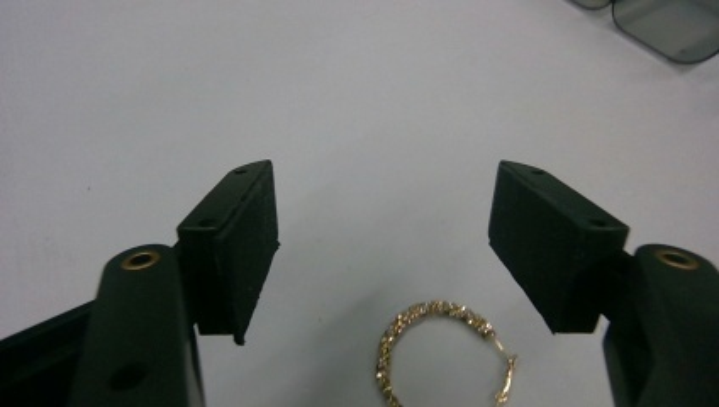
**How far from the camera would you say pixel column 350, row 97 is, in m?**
0.197

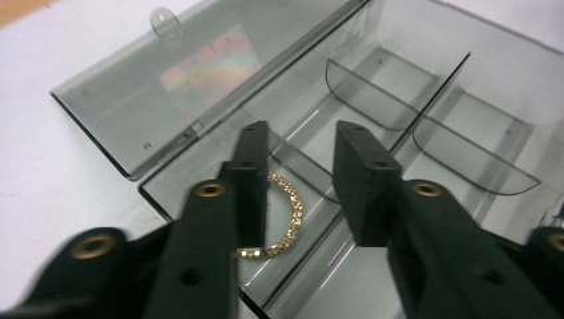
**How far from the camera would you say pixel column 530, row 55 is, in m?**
0.150

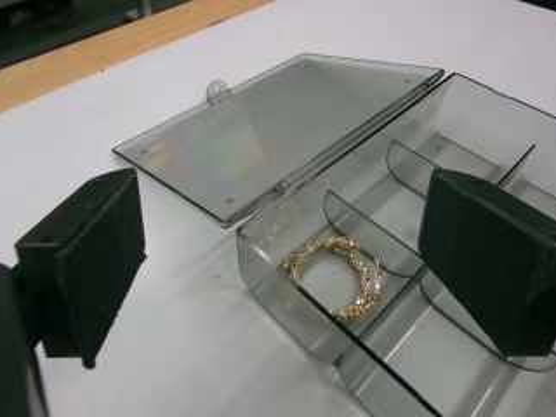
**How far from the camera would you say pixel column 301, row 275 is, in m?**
0.195

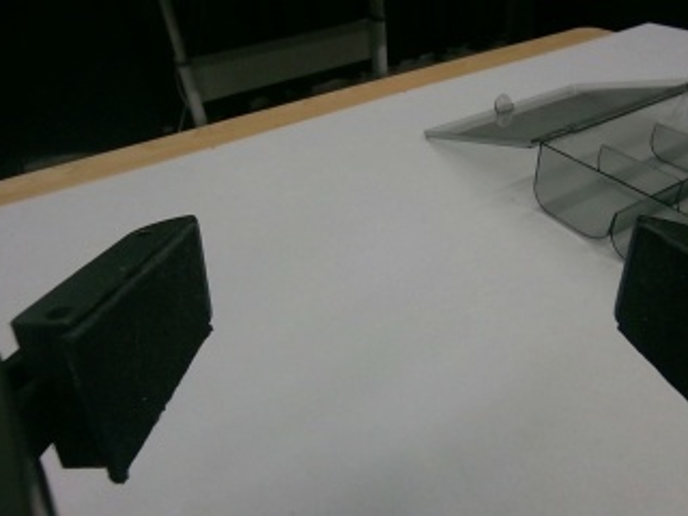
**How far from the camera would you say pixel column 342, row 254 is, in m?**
0.290

